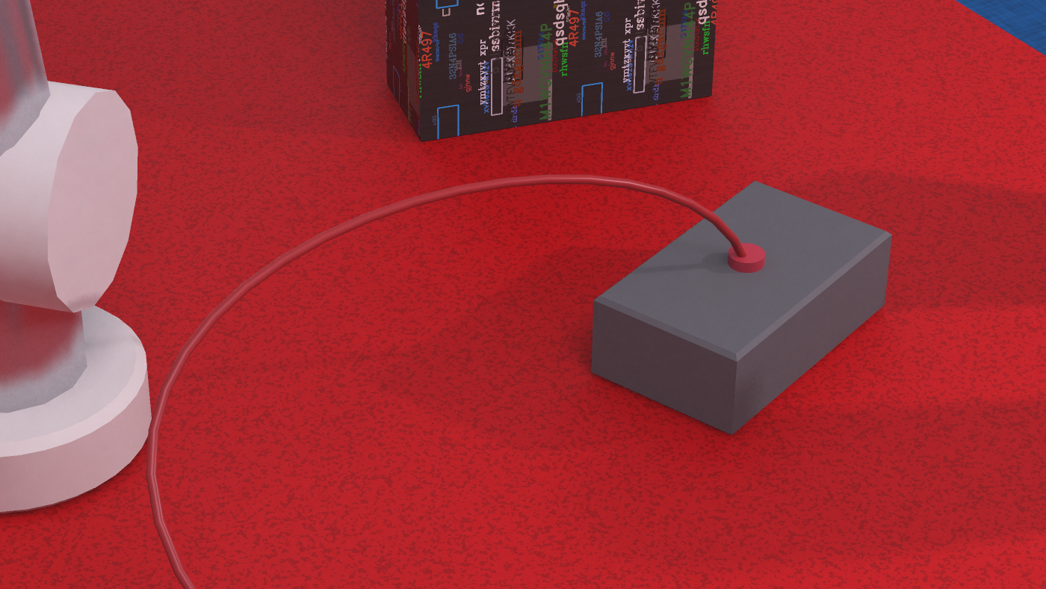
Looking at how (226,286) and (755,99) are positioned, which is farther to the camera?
(755,99)

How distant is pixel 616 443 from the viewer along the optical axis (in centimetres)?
105.6

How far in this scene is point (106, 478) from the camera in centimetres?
102.6

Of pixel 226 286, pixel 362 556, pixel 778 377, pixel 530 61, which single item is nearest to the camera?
pixel 362 556

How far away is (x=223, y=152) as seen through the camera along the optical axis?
124.9cm

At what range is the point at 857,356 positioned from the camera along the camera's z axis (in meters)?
1.110

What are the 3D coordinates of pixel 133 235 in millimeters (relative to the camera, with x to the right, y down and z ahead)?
(-182, -28, 1186)

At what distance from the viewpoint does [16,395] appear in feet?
3.310

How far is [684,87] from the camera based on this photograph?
1.291 metres

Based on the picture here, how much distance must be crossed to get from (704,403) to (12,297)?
0.943 feet

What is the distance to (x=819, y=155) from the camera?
4.109ft

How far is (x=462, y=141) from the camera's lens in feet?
4.135

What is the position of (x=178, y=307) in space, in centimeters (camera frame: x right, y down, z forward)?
(-15.4, 0.6, 113.7)

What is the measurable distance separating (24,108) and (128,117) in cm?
6.7

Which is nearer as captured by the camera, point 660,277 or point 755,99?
point 660,277

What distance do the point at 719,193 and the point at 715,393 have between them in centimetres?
19.1

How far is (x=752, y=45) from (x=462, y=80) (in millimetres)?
183

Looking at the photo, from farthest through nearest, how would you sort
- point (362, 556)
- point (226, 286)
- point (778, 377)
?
point (226, 286)
point (778, 377)
point (362, 556)

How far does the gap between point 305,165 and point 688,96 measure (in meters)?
0.201

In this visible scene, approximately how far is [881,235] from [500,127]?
0.771ft

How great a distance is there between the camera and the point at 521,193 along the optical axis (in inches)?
48.04

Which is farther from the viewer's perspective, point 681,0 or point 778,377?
point 681,0

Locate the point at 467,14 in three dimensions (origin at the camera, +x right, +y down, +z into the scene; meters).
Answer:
(-0.027, -0.135, 1.228)
